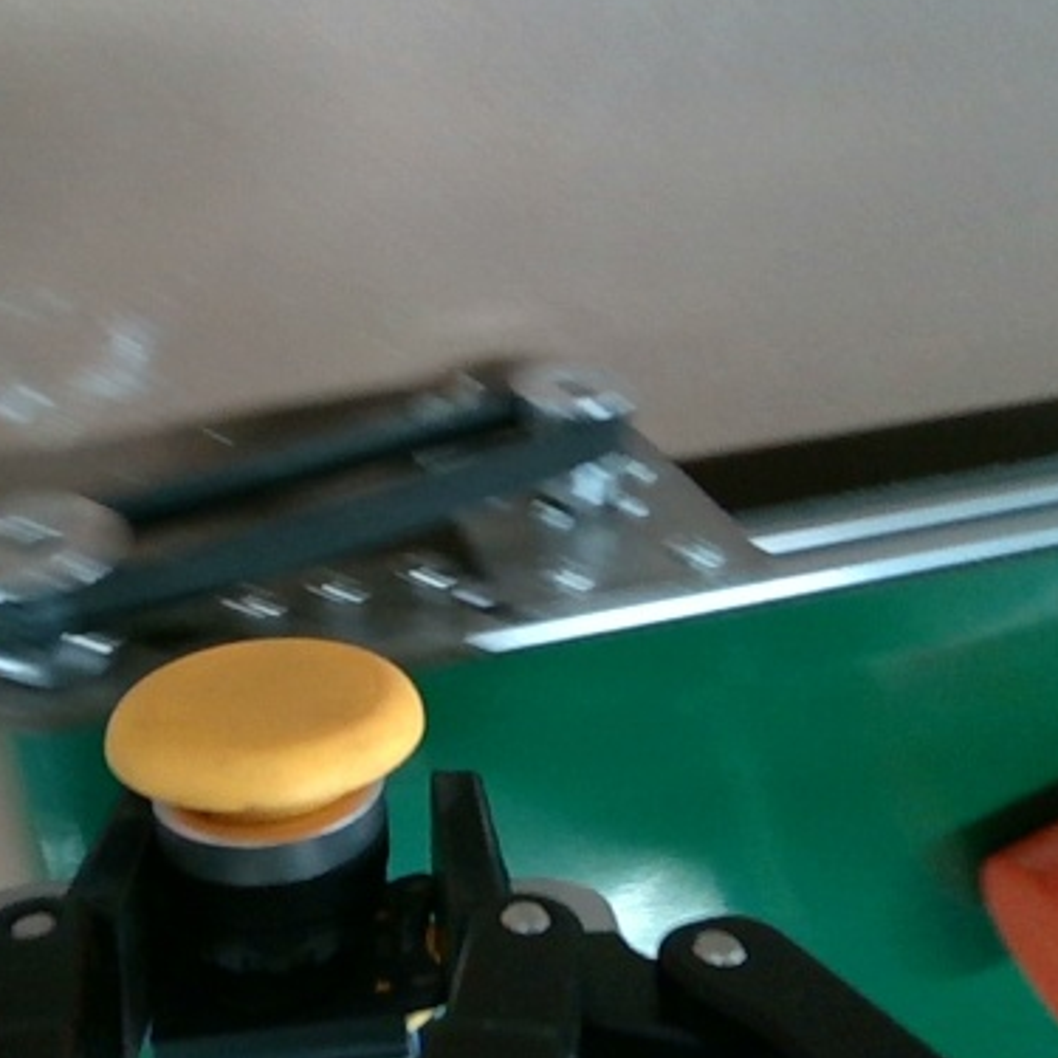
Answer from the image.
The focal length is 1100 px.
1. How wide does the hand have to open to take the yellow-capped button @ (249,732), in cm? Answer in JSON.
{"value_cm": 3.8}
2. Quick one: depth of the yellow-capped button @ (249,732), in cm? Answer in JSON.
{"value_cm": 12.9}
